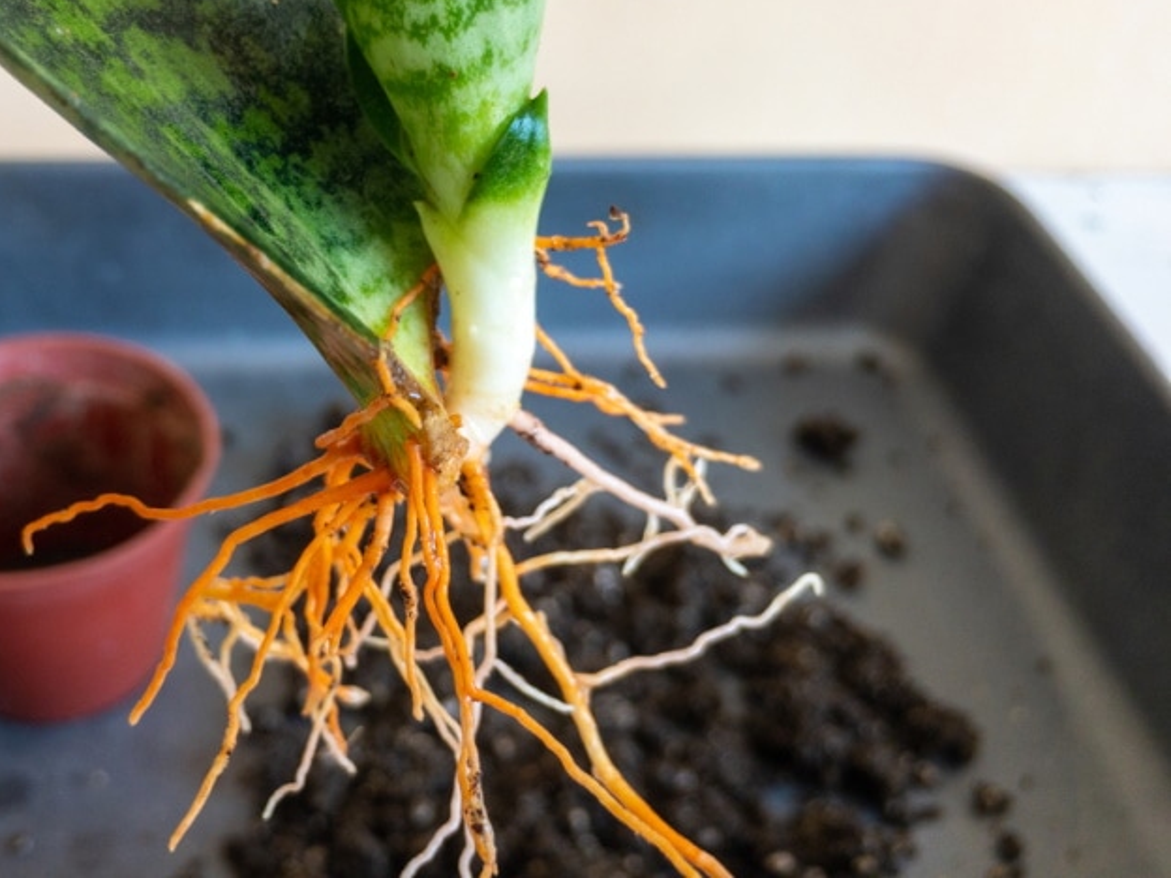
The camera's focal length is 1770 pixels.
- distance camera the terracotta-colored pot near (25,471)
a: 284 mm
b: 455 mm
- a: 284 mm
